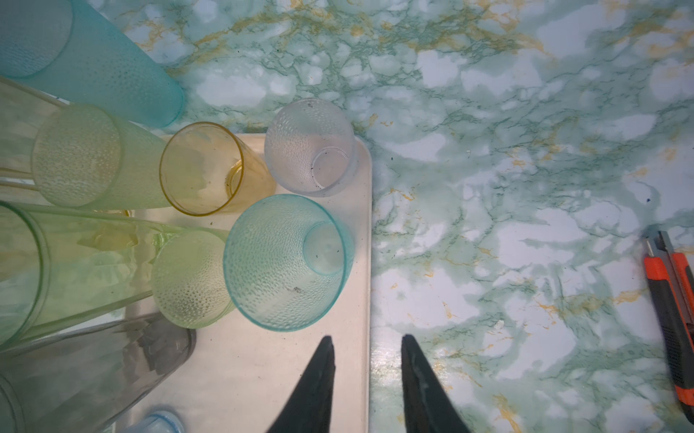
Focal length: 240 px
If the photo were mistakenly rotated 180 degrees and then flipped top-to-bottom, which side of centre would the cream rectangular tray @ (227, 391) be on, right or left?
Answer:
right
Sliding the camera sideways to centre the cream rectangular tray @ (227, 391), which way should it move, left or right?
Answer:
left
